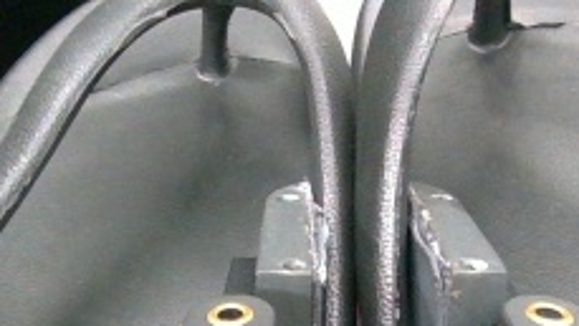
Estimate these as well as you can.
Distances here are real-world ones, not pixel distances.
The vector from pixel column 408, row 211 to pixel column 448, row 307 has a length of 2 centimetres.
The camera sees pixel column 474, row 319 at a depth of 7 centimetres.
The scene depth at pixel column 448, row 307 is 7 centimetres.
Going straight from pixel column 474, row 319 to pixel column 393, row 223 covers 2 centimetres.
The range from the camera to pixel column 393, row 223 is 9 centimetres.
